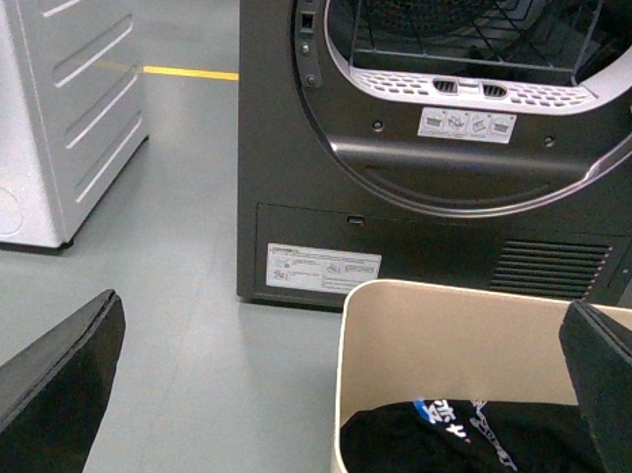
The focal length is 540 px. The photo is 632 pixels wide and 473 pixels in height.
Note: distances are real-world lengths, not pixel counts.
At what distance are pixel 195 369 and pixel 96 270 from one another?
0.292 meters

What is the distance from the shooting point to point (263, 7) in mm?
630

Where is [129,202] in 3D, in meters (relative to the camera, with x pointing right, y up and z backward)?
(-0.381, 0.071, -1.081)

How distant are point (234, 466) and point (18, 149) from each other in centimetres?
58.6

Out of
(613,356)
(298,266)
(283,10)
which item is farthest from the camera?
(298,266)

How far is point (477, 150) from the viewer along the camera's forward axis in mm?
738

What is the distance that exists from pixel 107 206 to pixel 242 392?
538mm

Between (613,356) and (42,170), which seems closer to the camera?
(613,356)

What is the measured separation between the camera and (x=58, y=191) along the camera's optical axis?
0.893 m

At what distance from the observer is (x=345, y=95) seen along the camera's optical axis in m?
0.699

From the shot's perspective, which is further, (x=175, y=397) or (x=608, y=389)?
(x=175, y=397)

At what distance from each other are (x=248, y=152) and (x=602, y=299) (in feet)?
1.928

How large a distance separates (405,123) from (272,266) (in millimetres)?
295

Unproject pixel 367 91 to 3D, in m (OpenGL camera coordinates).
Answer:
(0.067, 0.190, -0.702)

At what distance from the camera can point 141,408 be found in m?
0.688

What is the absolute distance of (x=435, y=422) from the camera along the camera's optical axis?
24.70 inches

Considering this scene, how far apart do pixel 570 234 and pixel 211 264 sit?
0.572 m

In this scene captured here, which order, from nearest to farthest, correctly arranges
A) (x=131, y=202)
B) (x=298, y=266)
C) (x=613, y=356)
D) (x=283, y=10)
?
(x=613, y=356), (x=283, y=10), (x=298, y=266), (x=131, y=202)

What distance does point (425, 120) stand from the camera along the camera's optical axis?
0.716m

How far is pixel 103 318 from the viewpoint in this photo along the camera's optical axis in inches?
3.56

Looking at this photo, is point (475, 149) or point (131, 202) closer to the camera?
point (475, 149)

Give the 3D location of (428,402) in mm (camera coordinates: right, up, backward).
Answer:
(133, -198, -661)

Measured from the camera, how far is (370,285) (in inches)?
24.45
